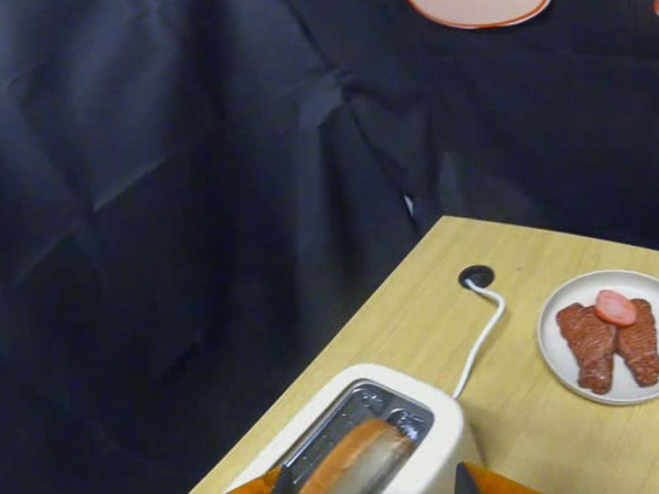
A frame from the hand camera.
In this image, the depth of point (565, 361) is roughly 0.370 m.
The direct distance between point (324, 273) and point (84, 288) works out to 0.573 m.
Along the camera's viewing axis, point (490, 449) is 0.327 m out.
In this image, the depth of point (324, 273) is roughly 0.997 m.
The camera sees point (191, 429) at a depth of 0.796 m.
